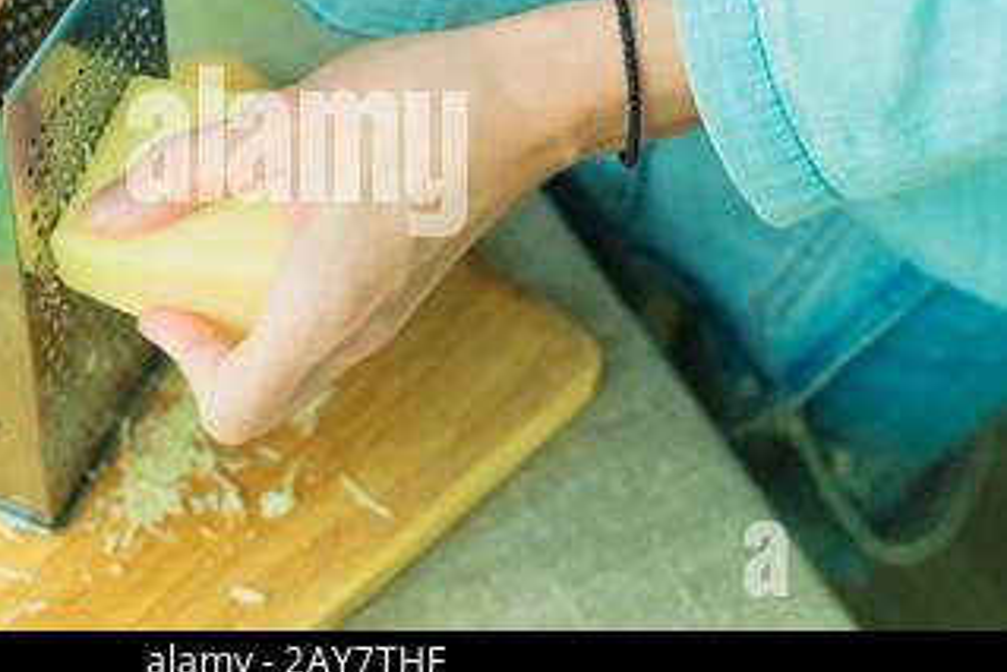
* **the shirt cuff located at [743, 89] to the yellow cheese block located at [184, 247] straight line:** 6.9 inches
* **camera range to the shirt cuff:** 30.5 inches
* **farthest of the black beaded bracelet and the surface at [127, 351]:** the surface at [127, 351]
